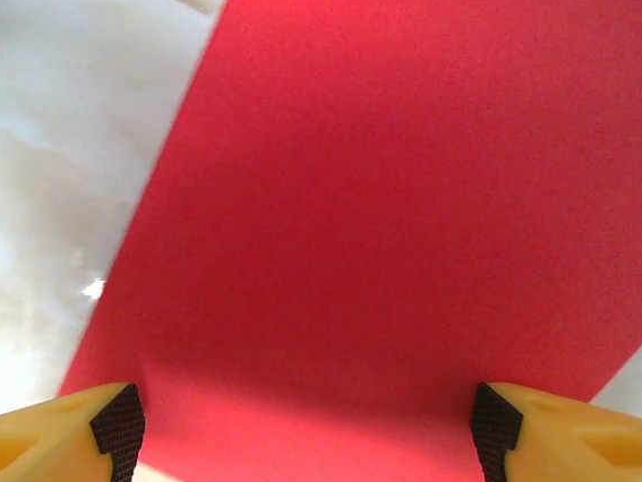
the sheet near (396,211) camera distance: 84 millimetres.
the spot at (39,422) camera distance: 72 millimetres.
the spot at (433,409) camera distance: 95 millimetres.
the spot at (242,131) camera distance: 81 millimetres.
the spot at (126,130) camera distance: 81 millimetres.
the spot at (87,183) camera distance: 84 millimetres.
